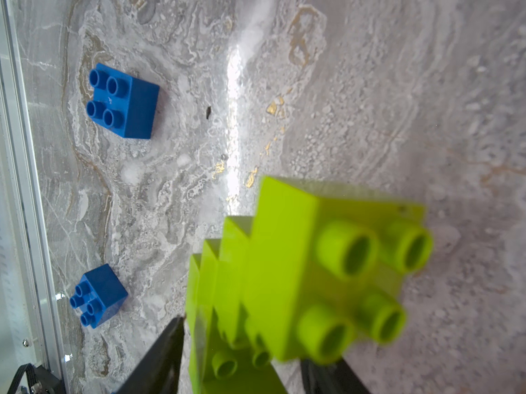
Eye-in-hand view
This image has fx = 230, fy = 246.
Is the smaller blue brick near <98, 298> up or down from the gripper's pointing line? Down
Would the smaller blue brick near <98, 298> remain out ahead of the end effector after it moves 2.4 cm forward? Yes
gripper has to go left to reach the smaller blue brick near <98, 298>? Yes
